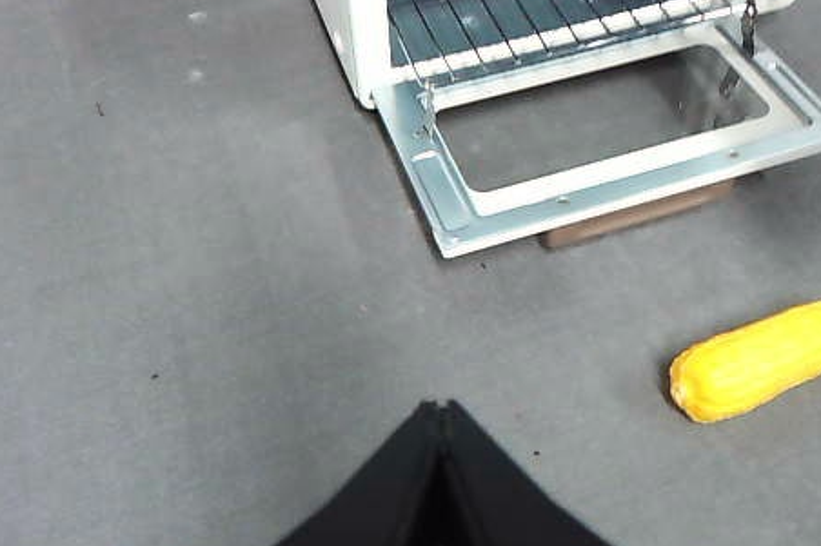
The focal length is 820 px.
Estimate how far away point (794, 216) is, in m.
0.569
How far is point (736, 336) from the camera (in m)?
0.472
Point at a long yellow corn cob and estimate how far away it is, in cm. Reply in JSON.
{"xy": [741, 369], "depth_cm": 45.8}
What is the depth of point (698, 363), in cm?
46.3
